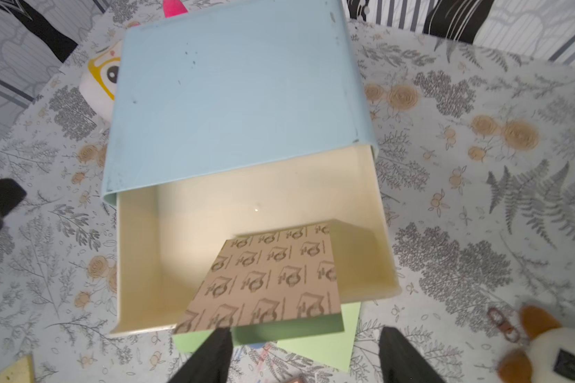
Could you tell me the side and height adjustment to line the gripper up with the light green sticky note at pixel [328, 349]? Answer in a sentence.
The in-plane displacement between the gripper axis and the light green sticky note at pixel [328, 349] amounts to 2.3cm right and 14.9cm down.
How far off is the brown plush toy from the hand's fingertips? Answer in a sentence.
Measured at the fingertips, my distance to the brown plush toy is 24.5cm.
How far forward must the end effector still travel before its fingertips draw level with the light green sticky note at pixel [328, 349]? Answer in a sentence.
Depth-wise, along the approach, the light green sticky note at pixel [328, 349] lies in front of the fingers by 9.6cm.
